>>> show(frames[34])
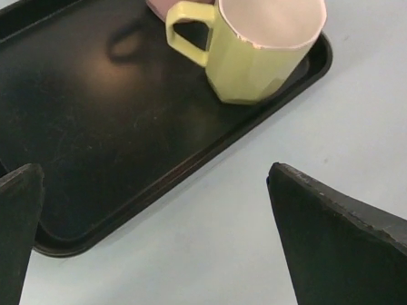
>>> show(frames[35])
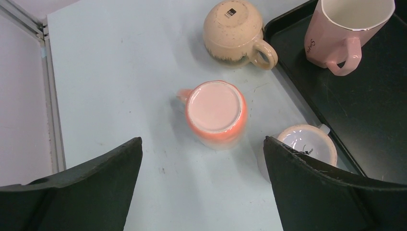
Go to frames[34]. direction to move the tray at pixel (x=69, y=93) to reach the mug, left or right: right
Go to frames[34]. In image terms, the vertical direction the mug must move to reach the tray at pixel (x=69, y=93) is down.
